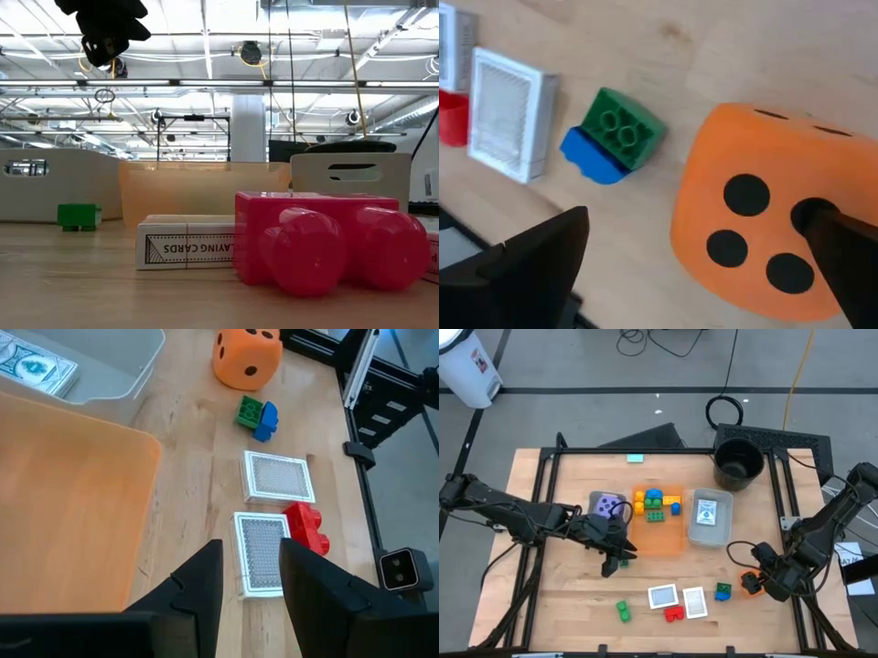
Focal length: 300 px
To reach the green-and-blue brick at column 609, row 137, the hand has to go left.
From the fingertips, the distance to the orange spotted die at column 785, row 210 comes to 32 millimetres.
